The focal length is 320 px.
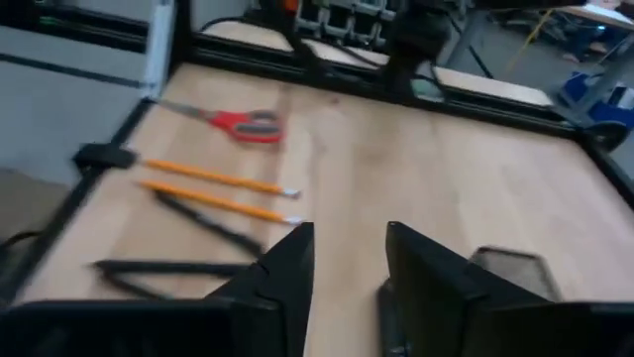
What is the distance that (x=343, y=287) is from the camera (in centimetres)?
30.7

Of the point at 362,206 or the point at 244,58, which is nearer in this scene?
the point at 362,206

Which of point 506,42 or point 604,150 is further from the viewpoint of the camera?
point 506,42

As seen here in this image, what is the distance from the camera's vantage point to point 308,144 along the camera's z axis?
1.427ft

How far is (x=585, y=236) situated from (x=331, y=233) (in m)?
0.35

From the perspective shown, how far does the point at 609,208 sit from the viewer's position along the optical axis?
1.551 ft

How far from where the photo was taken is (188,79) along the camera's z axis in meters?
0.48

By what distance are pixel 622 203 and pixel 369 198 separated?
417mm

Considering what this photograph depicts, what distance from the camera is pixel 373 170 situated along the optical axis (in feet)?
1.40

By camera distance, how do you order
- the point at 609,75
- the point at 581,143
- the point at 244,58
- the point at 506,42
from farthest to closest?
the point at 506,42
the point at 609,75
the point at 581,143
the point at 244,58

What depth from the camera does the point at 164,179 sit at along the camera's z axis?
34.8cm

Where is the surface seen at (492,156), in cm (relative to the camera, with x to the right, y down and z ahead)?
(27.7, -3.7, 50.3)

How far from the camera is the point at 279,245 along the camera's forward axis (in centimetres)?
8.5

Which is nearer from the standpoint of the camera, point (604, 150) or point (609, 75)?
point (604, 150)

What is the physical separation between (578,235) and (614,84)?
2.62 metres

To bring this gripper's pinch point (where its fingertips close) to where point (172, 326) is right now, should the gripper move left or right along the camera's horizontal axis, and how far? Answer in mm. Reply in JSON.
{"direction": "left", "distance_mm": 26}

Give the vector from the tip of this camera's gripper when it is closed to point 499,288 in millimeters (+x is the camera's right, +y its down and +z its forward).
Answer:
(24, 2, -49)

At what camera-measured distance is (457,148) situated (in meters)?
0.50

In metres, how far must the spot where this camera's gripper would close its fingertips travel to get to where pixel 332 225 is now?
0.25

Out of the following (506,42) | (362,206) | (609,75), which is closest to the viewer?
(362,206)

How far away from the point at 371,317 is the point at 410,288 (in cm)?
23.3

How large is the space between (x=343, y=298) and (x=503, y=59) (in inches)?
131.51

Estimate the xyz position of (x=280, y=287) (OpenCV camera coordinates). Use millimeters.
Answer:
(-7, 21, 63)

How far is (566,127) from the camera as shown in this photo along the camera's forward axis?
585mm

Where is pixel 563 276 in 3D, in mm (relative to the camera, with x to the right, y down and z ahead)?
(287, 113, 370)

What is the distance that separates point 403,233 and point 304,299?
0.109 ft

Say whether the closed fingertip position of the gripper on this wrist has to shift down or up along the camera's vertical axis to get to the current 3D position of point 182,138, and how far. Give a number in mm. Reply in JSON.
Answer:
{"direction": "up", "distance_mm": 70}
